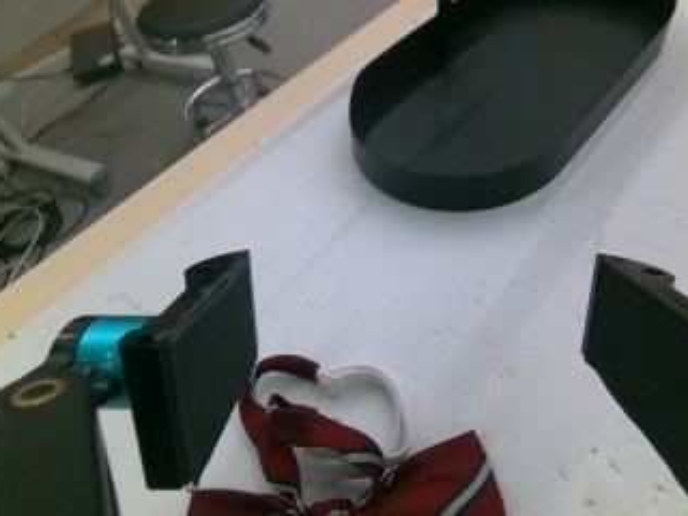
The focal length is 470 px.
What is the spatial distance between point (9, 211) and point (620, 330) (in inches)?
67.02

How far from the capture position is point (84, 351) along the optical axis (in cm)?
7.8

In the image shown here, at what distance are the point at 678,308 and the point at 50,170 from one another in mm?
1697

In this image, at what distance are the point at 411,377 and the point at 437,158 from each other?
158mm

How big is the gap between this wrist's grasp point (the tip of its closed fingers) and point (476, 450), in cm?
11.5

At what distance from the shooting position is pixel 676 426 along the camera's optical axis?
7.3 cm

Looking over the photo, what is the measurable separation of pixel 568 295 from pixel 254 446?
171mm

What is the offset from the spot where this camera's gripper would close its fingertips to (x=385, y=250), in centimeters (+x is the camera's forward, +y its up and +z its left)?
(16.2, 1.2, -0.8)

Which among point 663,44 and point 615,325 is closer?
point 615,325

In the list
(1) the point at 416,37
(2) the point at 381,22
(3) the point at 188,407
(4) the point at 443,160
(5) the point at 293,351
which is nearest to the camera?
(3) the point at 188,407

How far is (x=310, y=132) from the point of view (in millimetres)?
358

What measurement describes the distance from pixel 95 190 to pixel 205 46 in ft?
1.976

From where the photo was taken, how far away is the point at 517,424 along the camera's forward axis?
20.0cm

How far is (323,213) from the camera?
0.993 ft

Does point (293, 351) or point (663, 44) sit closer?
point (293, 351)

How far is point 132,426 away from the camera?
0.239 metres

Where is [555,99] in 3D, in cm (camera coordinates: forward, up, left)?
(32.7, 11.4, -15.3)

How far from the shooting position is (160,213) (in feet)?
1.171

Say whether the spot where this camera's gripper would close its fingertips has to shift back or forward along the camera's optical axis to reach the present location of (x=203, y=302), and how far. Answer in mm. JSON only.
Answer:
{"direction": "back", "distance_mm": 33}

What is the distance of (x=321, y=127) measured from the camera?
36.0 centimetres

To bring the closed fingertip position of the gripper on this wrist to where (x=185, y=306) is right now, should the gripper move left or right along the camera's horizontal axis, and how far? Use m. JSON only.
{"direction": "left", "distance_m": 0.043}

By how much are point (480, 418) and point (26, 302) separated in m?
0.308

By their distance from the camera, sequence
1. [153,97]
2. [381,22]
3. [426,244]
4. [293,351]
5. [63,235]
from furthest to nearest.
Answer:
[153,97]
[63,235]
[381,22]
[426,244]
[293,351]

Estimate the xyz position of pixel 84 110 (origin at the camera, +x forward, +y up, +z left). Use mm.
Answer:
(1765, 540, 945)

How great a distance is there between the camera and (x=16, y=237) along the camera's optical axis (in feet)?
4.460

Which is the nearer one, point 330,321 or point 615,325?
point 615,325

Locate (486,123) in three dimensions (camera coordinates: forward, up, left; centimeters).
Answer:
(32.6, 9.6, -10.2)
